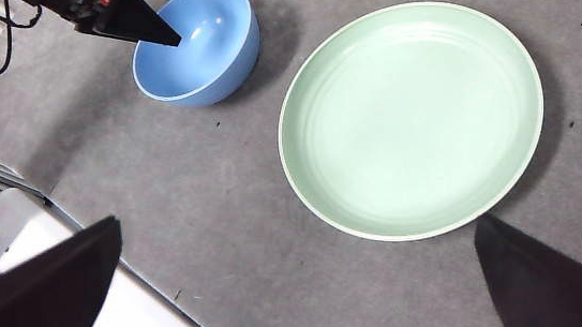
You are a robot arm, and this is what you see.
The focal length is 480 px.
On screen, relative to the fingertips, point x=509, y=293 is lower.
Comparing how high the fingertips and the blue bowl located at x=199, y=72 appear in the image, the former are lower.
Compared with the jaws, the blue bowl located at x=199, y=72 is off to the left.
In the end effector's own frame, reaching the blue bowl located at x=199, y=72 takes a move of 10.3 centimetres to the left, 7.0 centimetres down and 38.5 centimetres forward.
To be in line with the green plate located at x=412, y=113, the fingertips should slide 9.0 centimetres to the right.
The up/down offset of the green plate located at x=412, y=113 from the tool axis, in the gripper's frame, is 6.6 centimetres down.
